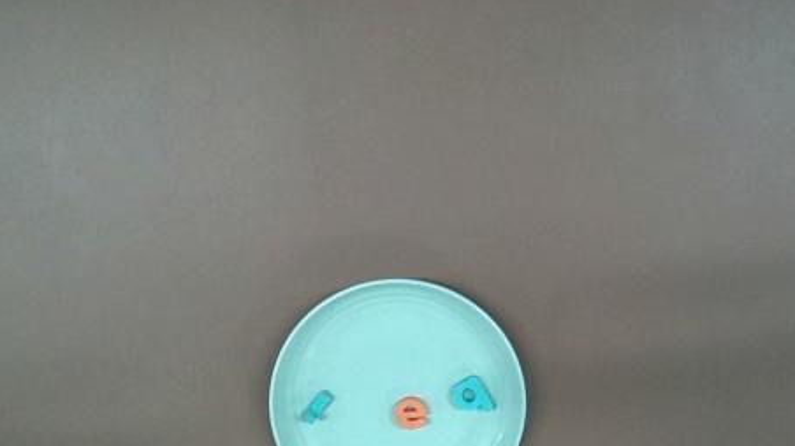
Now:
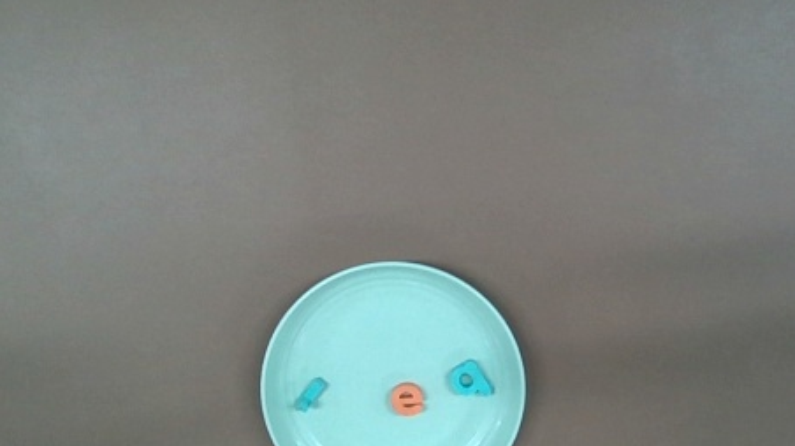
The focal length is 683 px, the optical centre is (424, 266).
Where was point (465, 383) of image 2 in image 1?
[467, 398]
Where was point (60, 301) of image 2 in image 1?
[76, 311]
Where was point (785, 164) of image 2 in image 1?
[779, 190]
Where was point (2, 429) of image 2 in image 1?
[16, 435]
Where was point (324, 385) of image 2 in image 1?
[330, 398]
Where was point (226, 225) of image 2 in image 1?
[239, 241]
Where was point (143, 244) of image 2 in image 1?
[158, 258]
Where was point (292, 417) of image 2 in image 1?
[299, 428]
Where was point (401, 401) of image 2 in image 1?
[405, 414]
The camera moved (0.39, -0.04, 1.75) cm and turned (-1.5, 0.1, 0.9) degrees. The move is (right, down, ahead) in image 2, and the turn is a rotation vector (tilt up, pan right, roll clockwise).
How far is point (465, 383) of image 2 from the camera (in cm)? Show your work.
Same point in image 1: (467, 398)
Lens distortion: small
With the camera's turn undone = (467, 398) rotated by (1.5, -0.1, -0.9) degrees = (468, 379)
Disparity in y = 379 - 383 = -4 px, too small to triangulate
Estimated depth ~ 52.6 cm
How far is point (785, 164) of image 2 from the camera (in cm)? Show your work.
Same point in image 1: (779, 190)
Lens distortion: small
With the camera's turn undone = (779, 190) rotated by (1.5, -0.1, -0.9) degrees = (777, 166)
Disparity in x = 777 - 785 = -8 px, too small to triangulate
Estimated depth ~ 50.8 cm
